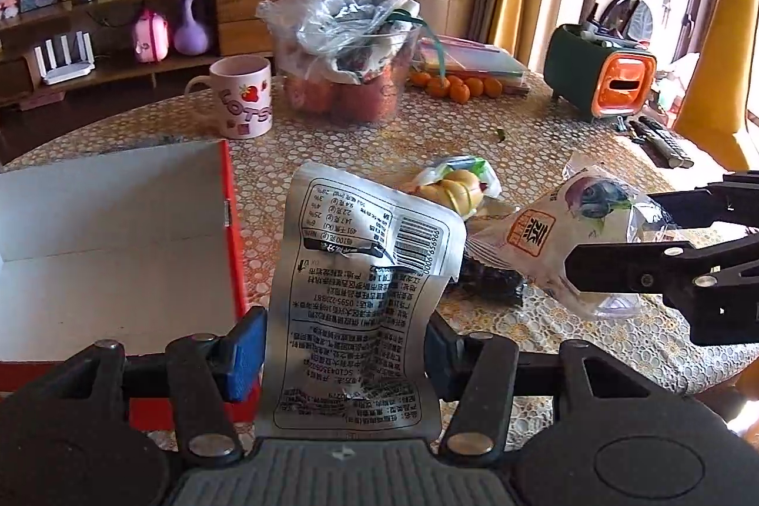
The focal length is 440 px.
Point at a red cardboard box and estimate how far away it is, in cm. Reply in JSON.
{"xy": [70, 242], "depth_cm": 38.5}
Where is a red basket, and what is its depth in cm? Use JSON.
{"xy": [346, 53], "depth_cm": 56.2}
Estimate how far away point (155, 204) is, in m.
0.386
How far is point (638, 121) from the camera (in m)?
0.701
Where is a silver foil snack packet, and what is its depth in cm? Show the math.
Position in the image: (363, 282)
Endpoints: (270, 297), (430, 318)
Size in pixels = √((430 − 270)² + (318 − 297)²) = 161 px
Real size ≈ 5.1 cm
Depth = focal length × real size / size in pixels = 440 × 5.1 / 161 = 13.9 cm
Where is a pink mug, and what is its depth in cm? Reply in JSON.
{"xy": [244, 94], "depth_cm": 53.6}
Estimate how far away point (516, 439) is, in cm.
27.1
